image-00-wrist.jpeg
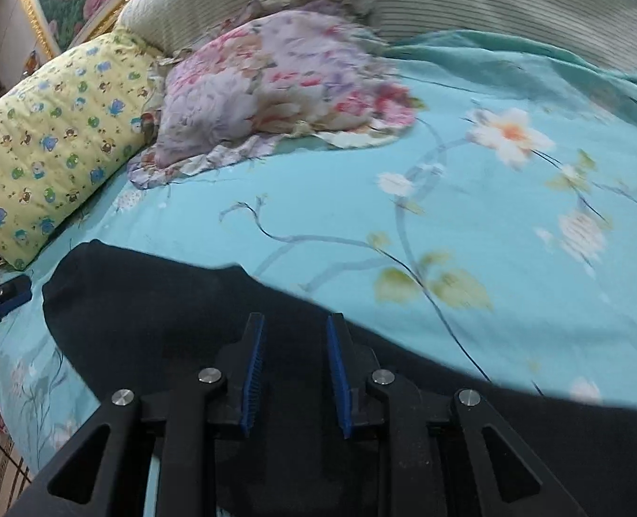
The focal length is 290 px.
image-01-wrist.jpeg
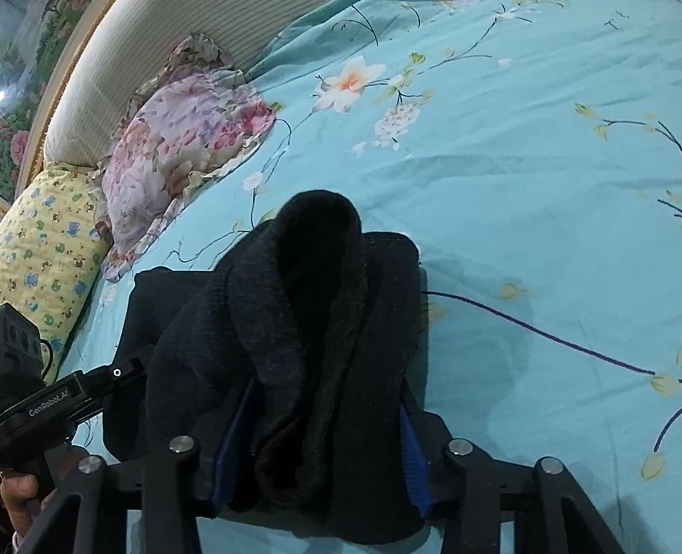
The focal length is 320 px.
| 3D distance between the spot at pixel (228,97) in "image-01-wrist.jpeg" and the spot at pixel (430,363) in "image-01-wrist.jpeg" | 51.1cm |
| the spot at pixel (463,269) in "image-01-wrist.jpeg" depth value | 13.7cm |
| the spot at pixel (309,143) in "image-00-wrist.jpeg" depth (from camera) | 34.1cm |
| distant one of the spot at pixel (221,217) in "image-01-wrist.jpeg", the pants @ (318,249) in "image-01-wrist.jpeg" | The spot at pixel (221,217) in "image-01-wrist.jpeg" |
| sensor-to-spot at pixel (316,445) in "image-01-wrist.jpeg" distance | 9.2cm |
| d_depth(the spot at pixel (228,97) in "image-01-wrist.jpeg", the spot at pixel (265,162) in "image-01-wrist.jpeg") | 8.1cm |
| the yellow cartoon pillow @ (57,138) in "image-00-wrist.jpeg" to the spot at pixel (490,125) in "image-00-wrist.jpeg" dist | 68.4cm |
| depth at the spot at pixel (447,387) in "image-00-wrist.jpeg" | 13.5cm |
